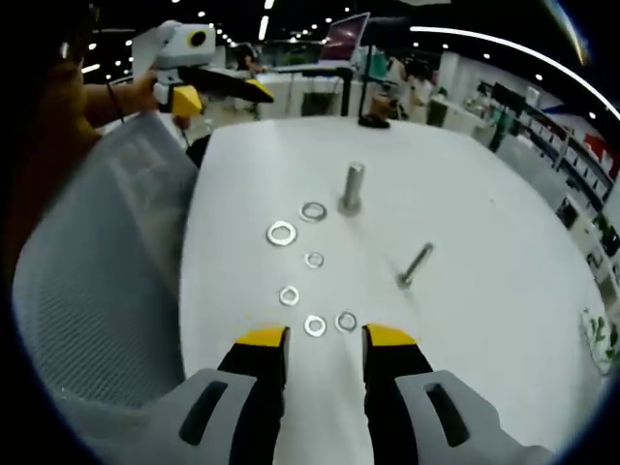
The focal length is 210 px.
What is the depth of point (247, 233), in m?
0.227
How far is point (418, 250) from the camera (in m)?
0.229
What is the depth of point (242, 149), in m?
0.380
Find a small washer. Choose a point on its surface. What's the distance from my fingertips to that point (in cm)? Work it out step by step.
Where the fingertips would meet: pixel (324, 330), depth: about 12.5 cm
Small washer: pixel (308, 215), depth: about 25.5 cm
Forward = object depth - fingertip depth = 25.5 - 12.5 = 13.0 cm
Right of the fingertips: about -1.6 cm
Down from the fingertips: about -8.8 cm
Total distance = sqrt(forward^2 + right^2 + down^2) = sqrt(13.0^2 + (-1.6)^2 + (-8.8)^2) = 15.8 cm
